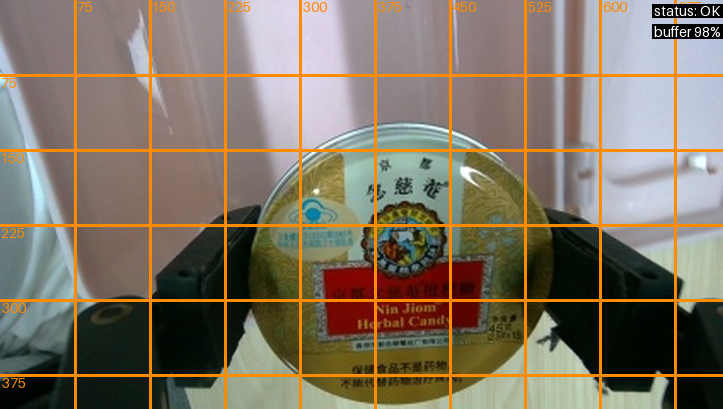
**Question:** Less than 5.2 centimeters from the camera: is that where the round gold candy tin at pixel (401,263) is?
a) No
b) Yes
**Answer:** a) No

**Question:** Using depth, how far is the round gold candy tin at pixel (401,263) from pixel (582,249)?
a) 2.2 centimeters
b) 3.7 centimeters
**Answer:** b) 3.7 centimeters

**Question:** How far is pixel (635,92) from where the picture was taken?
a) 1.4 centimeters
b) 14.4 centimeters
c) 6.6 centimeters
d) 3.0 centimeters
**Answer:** b) 14.4 centimeters

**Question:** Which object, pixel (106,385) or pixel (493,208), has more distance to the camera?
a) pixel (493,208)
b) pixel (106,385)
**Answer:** a) pixel (493,208)

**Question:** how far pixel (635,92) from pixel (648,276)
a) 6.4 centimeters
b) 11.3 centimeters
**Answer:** b) 11.3 centimeters

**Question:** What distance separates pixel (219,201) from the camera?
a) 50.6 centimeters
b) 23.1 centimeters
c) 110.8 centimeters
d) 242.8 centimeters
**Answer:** b) 23.1 centimeters

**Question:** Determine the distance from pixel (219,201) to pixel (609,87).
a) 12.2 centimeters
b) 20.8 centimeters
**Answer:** b) 20.8 centimeters

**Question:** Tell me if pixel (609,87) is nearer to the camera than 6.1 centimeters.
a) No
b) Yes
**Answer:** a) No

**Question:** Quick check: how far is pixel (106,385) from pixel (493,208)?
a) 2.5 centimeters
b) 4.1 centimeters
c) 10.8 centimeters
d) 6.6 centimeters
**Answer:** d) 6.6 centimeters

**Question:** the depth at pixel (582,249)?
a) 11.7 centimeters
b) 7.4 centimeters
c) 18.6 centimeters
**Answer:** b) 7.4 centimeters

